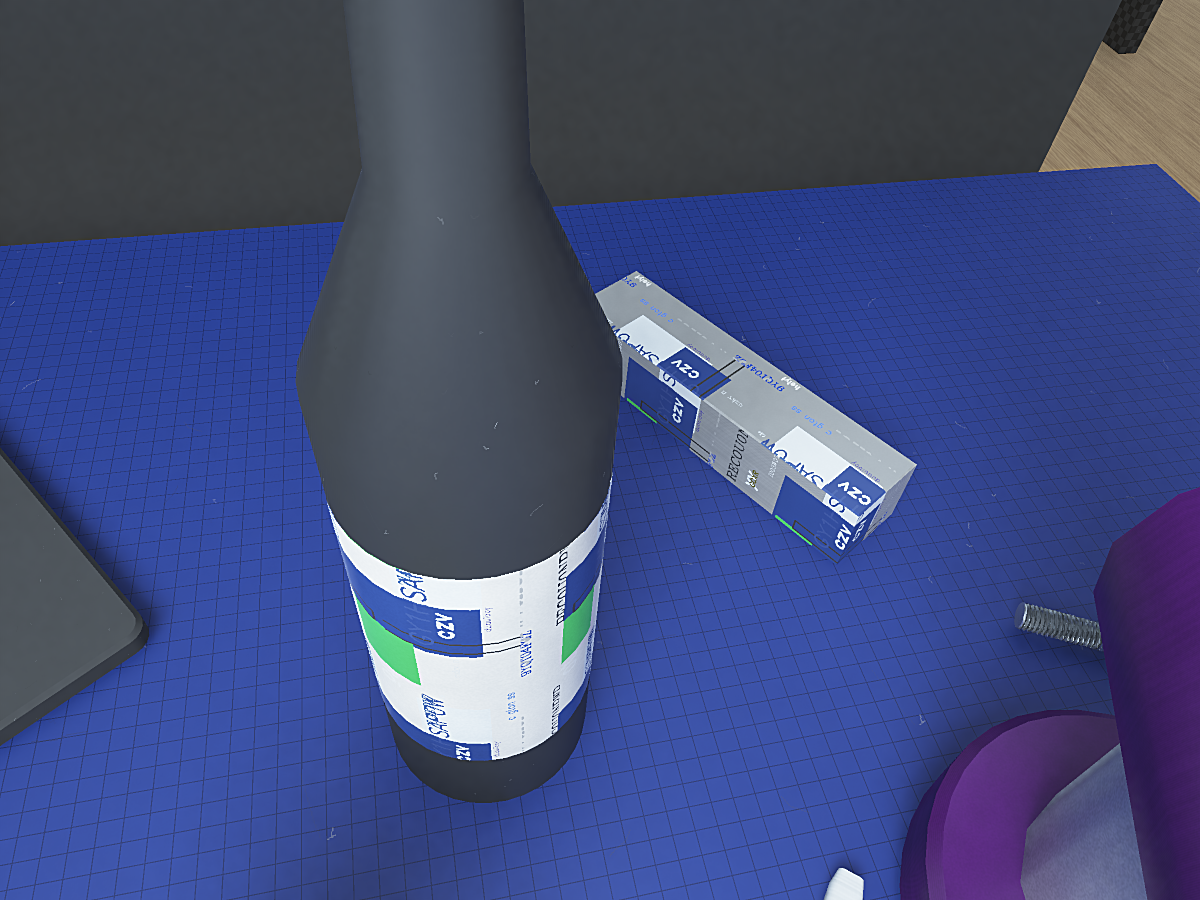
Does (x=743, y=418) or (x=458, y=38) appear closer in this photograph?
(x=458, y=38)

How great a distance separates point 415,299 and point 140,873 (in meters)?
0.251

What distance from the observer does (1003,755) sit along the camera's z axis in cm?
31.2

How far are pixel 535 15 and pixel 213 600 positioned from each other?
440mm

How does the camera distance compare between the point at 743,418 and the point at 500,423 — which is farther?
the point at 743,418

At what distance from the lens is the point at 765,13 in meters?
0.633

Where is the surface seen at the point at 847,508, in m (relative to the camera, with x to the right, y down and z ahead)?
(0.105, 0.025, 0.377)

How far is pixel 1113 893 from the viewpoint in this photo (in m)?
0.238

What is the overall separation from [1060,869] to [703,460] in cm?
22.9

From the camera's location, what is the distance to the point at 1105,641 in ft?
0.811

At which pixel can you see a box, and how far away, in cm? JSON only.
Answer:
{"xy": [753, 420], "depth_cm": 40.7}

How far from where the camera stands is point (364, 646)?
363 millimetres

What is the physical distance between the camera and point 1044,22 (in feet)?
2.248

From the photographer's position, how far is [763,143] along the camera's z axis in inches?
28.09

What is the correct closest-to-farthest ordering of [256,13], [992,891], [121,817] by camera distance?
1. [992,891]
2. [121,817]
3. [256,13]

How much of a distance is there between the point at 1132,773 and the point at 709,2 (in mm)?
562

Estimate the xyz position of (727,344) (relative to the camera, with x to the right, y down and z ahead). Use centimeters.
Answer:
(6.3, -5.2, 44.0)

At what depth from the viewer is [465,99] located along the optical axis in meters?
0.146
